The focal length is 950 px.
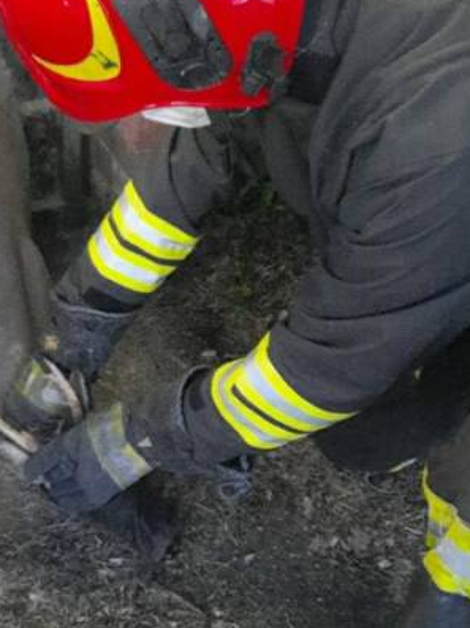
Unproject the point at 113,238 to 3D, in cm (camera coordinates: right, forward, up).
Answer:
(-29, 223, 18)

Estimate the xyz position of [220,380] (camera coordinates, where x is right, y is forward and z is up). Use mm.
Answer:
(-29, 1893, -132)

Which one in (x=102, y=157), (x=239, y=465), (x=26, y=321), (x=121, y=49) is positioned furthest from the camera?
(x=102, y=157)

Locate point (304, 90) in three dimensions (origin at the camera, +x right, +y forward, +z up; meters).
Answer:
(0.11, 1.61, 0.37)

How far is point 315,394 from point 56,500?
2.74 ft

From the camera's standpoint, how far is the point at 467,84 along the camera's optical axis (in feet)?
4.74

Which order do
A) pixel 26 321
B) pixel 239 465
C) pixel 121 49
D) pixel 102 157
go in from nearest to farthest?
pixel 121 49, pixel 239 465, pixel 26 321, pixel 102 157

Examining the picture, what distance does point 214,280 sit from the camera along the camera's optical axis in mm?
3152

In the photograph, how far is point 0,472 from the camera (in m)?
2.51

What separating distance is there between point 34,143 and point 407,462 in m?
1.84

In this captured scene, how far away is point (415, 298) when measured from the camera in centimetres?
155

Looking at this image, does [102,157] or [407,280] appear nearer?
[407,280]

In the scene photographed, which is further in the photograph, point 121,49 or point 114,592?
point 114,592

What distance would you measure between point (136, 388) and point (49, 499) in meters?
0.48

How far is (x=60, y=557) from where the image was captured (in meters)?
2.32

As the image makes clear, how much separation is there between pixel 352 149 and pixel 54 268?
5.96ft

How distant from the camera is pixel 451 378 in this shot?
215 cm

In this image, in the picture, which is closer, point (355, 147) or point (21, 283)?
point (355, 147)

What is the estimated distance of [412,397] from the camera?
2.21 metres

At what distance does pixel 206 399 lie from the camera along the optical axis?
6.32ft

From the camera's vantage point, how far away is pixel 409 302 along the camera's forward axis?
1557 millimetres

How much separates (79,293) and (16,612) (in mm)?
777

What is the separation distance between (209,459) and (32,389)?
0.68 m
